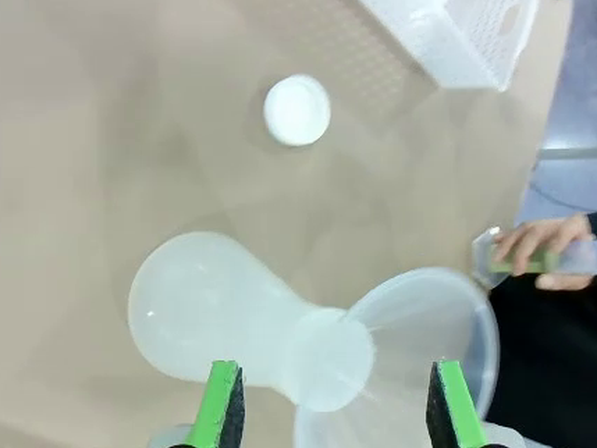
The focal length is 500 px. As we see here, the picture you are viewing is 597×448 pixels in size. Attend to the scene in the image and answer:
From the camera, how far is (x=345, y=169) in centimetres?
42.8

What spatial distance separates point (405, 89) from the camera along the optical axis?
465mm

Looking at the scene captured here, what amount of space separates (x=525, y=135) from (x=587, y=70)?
2.622 metres

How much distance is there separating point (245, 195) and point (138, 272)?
99 millimetres

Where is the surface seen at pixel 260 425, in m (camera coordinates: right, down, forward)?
(-0.032, 0.164, 0.388)

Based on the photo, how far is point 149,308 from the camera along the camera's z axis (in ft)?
1.105

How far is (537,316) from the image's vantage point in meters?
0.598

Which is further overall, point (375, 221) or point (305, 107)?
point (375, 221)

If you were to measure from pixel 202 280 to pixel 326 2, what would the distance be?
0.257 metres

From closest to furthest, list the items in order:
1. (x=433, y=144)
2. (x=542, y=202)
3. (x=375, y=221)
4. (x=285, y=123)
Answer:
1. (x=285, y=123)
2. (x=375, y=221)
3. (x=433, y=144)
4. (x=542, y=202)

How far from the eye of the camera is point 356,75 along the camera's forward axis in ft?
1.415

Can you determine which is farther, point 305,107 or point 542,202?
point 542,202

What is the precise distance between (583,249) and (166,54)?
16.90 inches

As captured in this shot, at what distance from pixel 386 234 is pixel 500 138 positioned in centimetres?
21.7

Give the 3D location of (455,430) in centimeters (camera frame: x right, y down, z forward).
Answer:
(3.8, 5.0, 11.0)

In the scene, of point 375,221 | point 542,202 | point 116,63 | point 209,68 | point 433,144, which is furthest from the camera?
point 542,202

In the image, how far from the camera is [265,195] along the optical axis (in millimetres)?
385

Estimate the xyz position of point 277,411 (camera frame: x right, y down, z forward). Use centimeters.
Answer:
(-1.8, 15.5, 39.8)

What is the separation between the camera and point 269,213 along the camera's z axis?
0.388 metres

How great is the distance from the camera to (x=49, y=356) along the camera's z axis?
297 millimetres

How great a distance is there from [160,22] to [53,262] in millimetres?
181

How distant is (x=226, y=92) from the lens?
0.364 meters

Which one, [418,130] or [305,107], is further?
[418,130]
